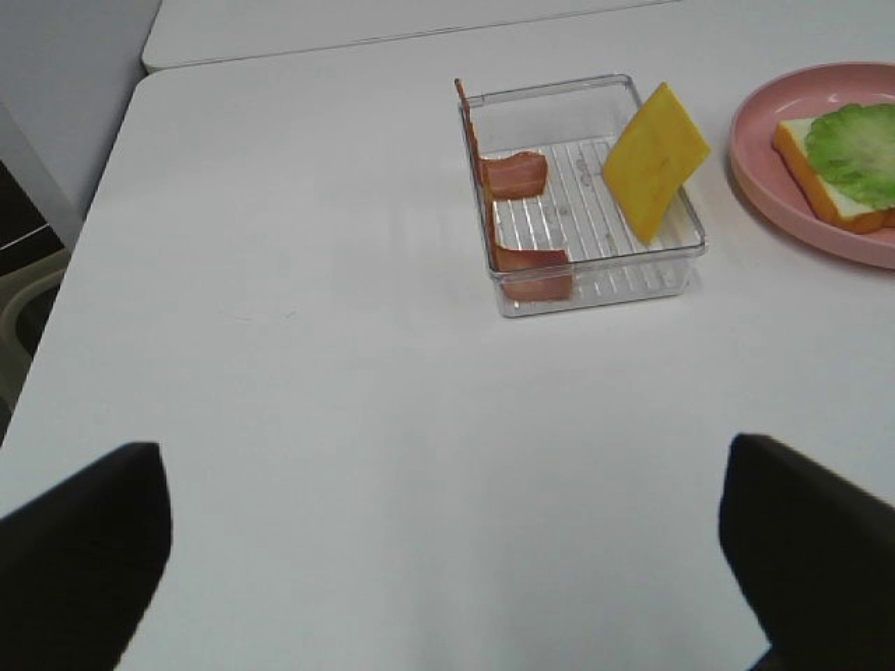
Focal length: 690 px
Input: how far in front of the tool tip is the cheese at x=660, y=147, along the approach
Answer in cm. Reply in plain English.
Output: In the pointing direction, the distance still to close between the jaws and the cheese at x=660, y=147 is 36.9 cm.
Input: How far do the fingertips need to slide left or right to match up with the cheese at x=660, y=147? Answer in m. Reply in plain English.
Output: Centering the tool tip on the cheese at x=660, y=147 calls for a sideways translation of 0.150 m to the right.
